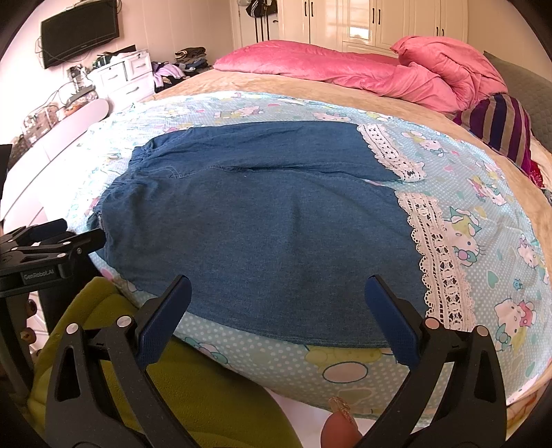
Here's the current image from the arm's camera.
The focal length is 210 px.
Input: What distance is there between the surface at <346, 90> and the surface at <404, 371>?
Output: 87.1 centimeters
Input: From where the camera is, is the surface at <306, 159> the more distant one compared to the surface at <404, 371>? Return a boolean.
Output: True
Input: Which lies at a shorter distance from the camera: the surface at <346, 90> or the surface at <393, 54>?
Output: The surface at <346, 90>
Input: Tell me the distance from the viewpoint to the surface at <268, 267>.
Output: 19.0 centimeters
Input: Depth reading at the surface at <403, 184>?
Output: 28.0 centimeters
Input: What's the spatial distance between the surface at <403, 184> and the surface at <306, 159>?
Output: 15.4 centimeters
